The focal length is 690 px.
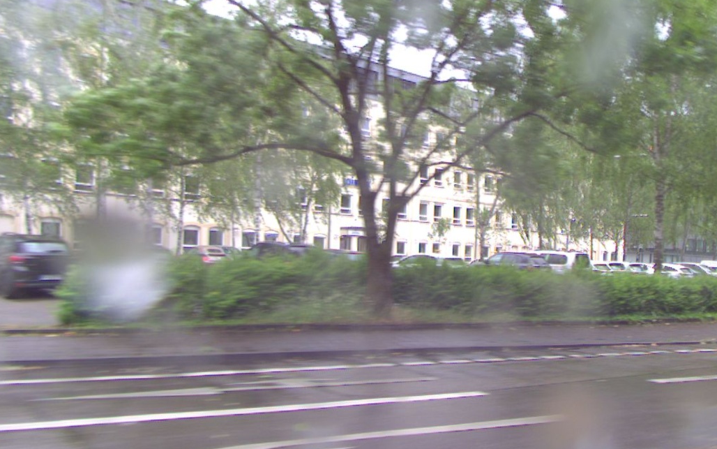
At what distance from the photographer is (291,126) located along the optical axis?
1343 cm

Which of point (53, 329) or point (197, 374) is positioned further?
point (197, 374)

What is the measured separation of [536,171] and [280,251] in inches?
253

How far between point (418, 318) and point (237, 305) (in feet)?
13.0

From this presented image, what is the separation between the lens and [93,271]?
12822mm

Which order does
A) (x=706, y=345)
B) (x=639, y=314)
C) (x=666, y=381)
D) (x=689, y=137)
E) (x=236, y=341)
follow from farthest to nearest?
(x=689, y=137), (x=639, y=314), (x=706, y=345), (x=236, y=341), (x=666, y=381)

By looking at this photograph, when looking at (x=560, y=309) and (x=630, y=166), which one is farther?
(x=630, y=166)

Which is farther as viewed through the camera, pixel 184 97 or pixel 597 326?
pixel 597 326

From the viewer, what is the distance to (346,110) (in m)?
14.9

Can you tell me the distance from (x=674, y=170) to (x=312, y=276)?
13.0 meters

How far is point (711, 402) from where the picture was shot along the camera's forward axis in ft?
23.0

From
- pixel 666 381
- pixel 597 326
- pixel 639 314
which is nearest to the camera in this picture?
pixel 666 381

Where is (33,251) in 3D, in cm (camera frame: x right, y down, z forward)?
(-808, 70, 1802)

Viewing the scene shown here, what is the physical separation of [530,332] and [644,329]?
377 cm

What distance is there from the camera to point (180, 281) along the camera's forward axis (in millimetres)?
13640

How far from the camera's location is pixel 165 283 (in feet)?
43.9

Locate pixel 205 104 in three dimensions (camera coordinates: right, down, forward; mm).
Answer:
(-3016, -2275, 14218)

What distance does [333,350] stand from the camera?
1205 centimetres

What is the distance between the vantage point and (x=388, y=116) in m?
16.3

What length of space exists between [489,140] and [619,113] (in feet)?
12.9

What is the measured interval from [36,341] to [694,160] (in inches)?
876

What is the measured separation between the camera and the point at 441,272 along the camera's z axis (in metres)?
16.5

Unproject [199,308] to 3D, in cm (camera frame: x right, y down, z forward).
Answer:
(-306, 159, 1359)
